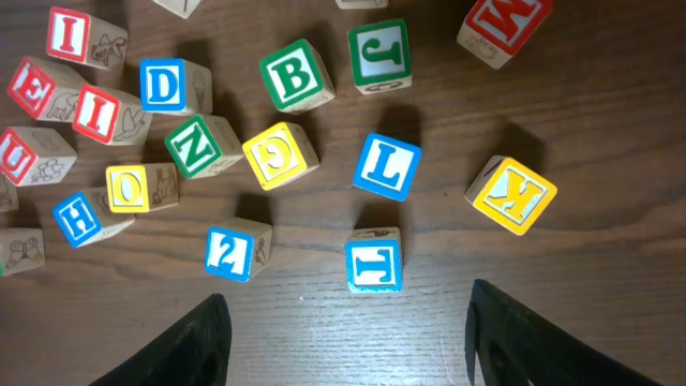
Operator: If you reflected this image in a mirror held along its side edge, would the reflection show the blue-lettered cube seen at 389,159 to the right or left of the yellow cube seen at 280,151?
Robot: left
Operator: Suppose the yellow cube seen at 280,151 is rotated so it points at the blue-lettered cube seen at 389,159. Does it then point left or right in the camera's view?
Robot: right
